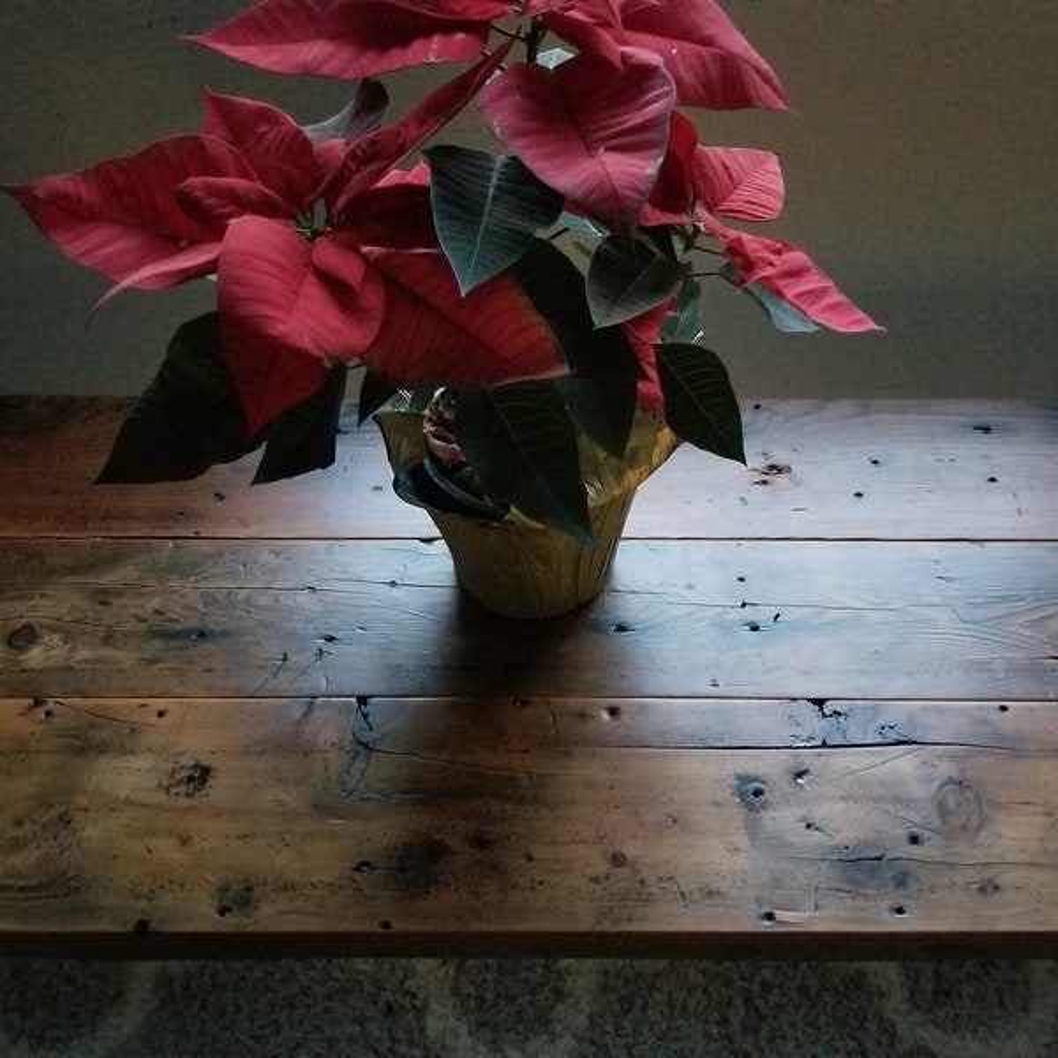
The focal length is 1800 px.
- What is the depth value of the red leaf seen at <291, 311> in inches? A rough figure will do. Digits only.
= 34
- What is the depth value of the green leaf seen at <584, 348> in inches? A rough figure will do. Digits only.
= 37
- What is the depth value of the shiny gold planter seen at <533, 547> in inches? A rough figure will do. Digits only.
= 44
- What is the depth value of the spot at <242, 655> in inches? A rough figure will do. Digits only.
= 46
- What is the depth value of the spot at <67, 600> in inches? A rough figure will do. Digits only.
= 48
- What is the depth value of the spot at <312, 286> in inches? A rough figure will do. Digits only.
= 35
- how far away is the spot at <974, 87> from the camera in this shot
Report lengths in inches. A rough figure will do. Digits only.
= 57
